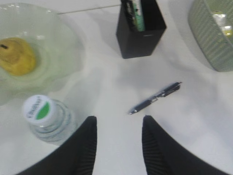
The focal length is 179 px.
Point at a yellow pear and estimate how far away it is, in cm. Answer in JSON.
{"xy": [16, 56], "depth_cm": 32.0}
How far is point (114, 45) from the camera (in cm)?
43.4
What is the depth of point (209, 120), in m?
0.395
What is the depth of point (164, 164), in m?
0.072
